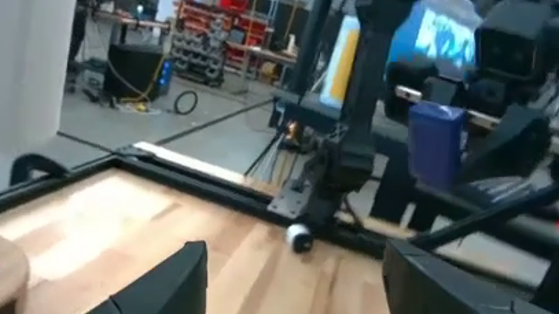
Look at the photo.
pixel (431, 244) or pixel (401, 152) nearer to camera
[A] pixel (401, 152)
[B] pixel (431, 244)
[B]
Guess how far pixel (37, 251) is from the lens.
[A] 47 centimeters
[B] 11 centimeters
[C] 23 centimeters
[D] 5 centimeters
[A]
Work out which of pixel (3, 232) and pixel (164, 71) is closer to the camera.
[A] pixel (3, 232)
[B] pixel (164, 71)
[A]
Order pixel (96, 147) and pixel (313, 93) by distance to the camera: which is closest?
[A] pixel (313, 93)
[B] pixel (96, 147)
[A]
